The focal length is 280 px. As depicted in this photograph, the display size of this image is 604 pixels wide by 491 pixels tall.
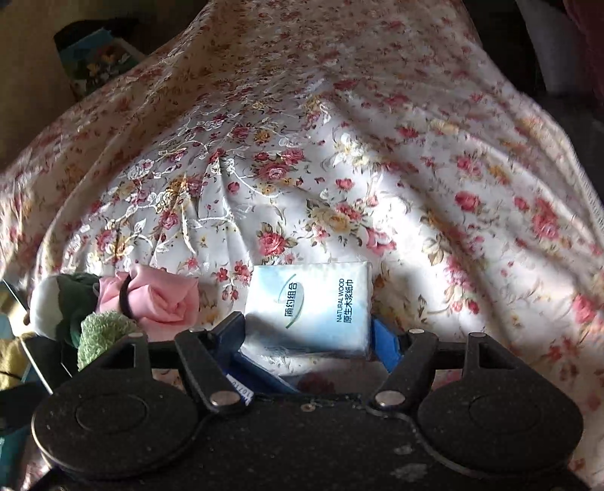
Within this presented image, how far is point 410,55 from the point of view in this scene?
1.446 ft

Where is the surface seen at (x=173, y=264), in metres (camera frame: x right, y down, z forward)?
(-0.115, 0.013, 0.219)

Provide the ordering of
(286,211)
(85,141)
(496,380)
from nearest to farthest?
(496,380) < (286,211) < (85,141)

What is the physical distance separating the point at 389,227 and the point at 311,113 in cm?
19.5

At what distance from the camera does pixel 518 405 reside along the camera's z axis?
44mm

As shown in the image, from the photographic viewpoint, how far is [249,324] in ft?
0.45

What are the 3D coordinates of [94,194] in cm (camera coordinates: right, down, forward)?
(-28.6, -7.3, 29.0)

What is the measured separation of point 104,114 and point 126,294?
35.5 cm

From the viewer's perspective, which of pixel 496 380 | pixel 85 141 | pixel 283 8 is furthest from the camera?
pixel 283 8

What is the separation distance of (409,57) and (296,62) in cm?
22.5

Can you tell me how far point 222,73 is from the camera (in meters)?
0.47

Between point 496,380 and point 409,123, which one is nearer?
point 496,380

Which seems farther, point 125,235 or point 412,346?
point 125,235

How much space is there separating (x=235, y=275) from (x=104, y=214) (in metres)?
0.21

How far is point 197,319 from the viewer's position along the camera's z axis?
193mm

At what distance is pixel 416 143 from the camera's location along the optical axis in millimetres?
257

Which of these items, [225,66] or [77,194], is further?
[225,66]

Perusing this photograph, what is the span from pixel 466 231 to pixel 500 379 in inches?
5.99

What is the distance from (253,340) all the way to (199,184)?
187 millimetres

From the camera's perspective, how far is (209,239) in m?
0.23

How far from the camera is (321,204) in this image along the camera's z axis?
8.74 inches

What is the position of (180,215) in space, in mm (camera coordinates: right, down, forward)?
(-121, -31, 243)

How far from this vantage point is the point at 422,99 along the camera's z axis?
324 mm
